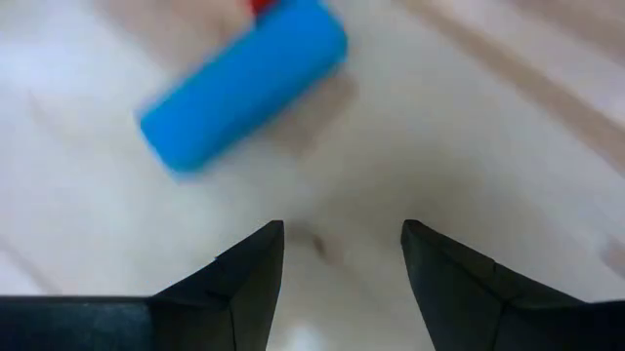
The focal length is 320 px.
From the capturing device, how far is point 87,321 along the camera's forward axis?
0.035 metres

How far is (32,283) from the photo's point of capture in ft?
0.364

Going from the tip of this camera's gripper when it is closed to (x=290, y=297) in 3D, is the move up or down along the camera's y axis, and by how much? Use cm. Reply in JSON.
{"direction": "down", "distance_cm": 2.1}

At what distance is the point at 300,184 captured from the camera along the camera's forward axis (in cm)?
11.1

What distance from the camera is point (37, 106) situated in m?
0.118

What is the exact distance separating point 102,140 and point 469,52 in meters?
0.138

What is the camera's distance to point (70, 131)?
0.383 ft

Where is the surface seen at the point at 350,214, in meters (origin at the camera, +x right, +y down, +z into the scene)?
(0.012, 0.013, 0.109)

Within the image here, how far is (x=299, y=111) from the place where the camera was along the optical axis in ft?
0.373

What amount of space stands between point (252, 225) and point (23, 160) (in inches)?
3.54

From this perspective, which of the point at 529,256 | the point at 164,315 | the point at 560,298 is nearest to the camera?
the point at 164,315

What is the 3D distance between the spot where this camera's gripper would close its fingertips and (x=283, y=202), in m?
0.024

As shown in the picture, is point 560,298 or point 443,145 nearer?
point 560,298

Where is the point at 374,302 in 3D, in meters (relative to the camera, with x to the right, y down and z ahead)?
(0.020, 0.042, 0.105)

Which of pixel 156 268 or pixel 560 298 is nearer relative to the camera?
pixel 560 298

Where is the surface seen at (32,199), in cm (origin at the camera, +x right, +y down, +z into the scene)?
(-10.4, 0.8, 11.5)

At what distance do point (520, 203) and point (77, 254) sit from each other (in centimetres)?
15.6

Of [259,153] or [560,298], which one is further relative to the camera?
[259,153]

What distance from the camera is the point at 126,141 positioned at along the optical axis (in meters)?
0.115

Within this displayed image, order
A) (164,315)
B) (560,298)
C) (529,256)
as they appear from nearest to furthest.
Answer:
(164,315) < (560,298) < (529,256)

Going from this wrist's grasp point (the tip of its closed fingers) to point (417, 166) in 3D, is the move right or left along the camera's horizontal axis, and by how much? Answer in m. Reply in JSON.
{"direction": "right", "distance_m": 0.025}

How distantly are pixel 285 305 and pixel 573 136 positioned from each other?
0.115m

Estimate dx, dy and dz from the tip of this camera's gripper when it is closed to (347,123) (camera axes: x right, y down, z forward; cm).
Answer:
(0.1, -3.9, 0.3)

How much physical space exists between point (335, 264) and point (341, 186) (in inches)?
1.05

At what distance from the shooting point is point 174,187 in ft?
0.370

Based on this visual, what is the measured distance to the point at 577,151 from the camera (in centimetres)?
10.8

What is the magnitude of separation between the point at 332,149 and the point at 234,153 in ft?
0.114
